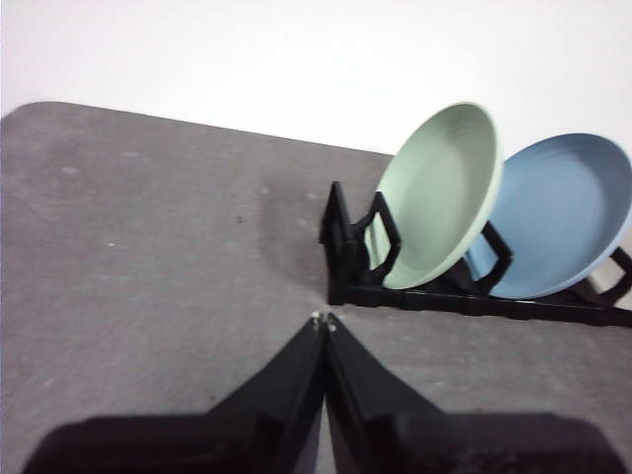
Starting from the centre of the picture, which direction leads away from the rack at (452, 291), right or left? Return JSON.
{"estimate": "left"}
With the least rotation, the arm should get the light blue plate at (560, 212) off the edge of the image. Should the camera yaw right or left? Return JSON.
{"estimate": "left"}
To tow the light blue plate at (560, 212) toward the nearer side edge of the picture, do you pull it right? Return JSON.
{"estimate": "yes"}
